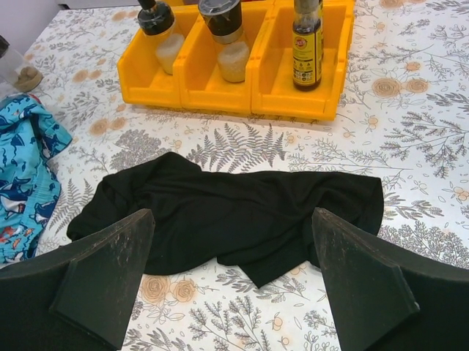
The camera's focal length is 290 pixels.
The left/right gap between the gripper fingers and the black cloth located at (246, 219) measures 1.6 cm right.
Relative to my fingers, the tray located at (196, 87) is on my left.
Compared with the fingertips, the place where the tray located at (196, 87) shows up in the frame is higher.
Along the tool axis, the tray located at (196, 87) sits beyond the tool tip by 34.8 cm.
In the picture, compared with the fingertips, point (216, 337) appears lower.
